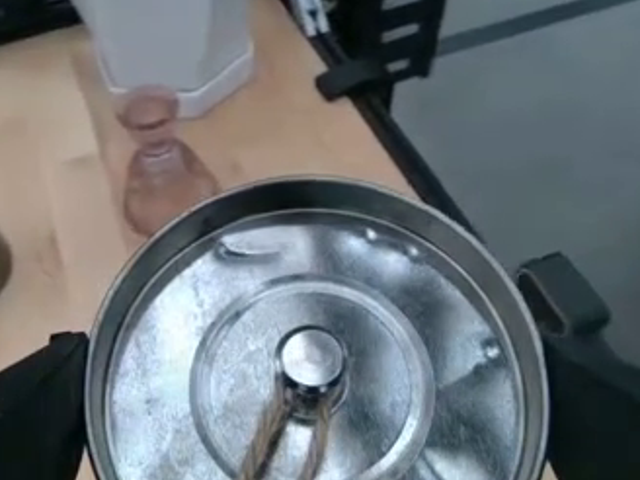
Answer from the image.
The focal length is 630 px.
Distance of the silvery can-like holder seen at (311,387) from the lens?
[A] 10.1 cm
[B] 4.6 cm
A

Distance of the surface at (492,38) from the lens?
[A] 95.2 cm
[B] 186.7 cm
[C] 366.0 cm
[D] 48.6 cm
B

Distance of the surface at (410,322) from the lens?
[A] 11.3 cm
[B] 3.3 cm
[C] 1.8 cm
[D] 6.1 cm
A

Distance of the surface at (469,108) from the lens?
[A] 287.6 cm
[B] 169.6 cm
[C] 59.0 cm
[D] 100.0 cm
B

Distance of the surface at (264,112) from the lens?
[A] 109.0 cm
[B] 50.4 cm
B

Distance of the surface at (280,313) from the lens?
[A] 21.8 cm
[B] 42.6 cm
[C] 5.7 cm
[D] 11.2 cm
D

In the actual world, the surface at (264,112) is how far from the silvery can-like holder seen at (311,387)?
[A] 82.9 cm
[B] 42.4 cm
B

